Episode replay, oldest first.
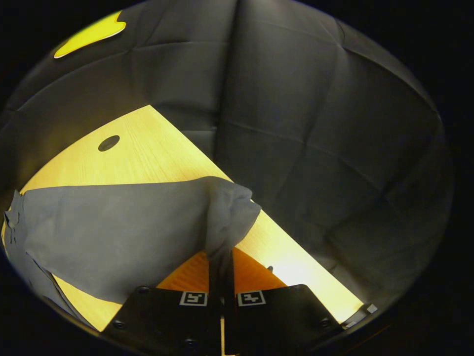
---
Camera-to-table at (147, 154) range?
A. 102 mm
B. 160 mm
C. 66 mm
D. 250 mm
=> D
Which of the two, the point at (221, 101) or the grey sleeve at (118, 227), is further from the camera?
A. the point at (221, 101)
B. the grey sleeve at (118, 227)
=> A
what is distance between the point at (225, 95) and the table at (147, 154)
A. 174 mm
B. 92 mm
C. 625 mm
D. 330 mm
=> D
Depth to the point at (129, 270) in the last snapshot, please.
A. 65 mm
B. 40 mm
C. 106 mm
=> C
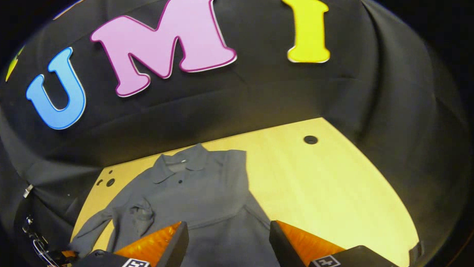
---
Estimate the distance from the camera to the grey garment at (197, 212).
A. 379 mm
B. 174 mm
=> A
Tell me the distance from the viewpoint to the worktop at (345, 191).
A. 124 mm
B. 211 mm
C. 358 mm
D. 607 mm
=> C
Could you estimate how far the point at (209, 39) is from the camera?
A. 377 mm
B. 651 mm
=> A
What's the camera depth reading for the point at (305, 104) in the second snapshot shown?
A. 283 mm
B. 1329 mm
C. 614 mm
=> C
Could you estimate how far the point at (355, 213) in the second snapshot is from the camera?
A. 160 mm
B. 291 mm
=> B
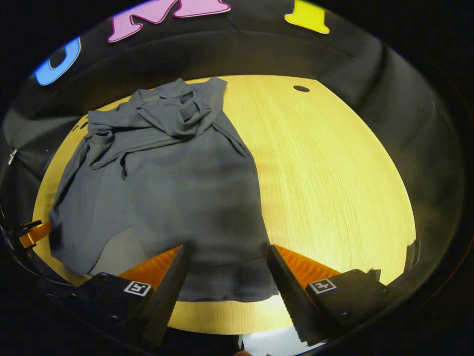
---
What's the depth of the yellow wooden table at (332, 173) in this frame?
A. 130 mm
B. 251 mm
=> B
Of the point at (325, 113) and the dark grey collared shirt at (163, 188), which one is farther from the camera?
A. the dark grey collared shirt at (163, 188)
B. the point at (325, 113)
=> B
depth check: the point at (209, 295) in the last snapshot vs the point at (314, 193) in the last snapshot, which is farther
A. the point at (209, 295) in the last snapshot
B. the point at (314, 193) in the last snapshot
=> B
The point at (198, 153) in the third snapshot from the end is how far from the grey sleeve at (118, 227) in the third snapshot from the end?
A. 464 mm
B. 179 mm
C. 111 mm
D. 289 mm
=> B
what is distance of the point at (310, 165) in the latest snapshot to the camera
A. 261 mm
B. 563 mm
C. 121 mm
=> A
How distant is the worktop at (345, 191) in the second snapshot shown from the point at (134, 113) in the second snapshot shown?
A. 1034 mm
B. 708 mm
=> B
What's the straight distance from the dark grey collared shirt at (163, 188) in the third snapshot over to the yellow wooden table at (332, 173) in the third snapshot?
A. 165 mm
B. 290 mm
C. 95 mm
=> B
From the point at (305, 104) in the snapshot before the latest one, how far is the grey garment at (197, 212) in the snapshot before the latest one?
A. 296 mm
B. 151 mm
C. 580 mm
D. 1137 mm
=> C
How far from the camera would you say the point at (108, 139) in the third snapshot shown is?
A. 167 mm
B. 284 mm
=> B
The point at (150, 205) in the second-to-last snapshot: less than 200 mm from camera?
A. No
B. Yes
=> A
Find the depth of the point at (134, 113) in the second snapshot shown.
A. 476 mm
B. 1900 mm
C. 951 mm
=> A
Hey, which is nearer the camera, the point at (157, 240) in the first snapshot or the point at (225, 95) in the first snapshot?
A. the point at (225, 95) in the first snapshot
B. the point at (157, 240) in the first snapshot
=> B
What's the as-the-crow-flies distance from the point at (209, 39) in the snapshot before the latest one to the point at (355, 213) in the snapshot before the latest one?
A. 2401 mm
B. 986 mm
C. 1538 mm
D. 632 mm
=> D
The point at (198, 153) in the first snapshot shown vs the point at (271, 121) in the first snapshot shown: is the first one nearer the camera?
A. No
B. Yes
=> B
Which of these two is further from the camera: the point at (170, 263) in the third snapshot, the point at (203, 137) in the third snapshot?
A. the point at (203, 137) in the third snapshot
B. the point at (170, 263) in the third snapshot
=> A
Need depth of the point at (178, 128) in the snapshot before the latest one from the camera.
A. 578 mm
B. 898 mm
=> A
